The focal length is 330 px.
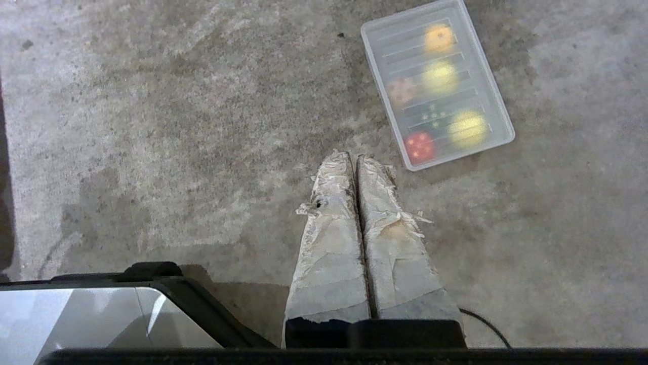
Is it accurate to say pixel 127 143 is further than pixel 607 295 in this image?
Yes

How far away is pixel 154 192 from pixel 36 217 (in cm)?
25.3

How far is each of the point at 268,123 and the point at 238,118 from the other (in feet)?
0.204

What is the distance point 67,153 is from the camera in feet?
2.181

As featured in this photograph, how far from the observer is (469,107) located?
1.842 feet

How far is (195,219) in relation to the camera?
62.9 cm

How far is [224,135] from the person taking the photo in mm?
645

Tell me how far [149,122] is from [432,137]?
555mm

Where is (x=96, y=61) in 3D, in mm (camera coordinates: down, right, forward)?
(-259, -488, 686)

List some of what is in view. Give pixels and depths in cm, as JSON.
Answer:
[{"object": "dark green die", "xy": [430, 115], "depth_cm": 56.6}, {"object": "red die", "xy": [419, 147], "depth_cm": 56.1}, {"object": "beige die", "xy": [403, 89], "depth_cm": 57.2}, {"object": "tennis balls", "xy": [469, 129], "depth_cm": 55.7}, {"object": "yellow die", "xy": [438, 37], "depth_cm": 57.6}]

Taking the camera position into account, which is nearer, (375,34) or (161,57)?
(375,34)

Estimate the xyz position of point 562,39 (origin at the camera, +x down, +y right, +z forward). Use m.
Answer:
(-0.277, 0.454, 0.622)

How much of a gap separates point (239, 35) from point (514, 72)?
1.805 feet

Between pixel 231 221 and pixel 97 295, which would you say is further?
pixel 231 221

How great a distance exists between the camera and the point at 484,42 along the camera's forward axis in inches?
24.82

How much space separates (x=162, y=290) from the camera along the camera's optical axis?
36.8cm

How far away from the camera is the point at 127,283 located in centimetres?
37.1

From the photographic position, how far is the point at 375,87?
2.082 feet
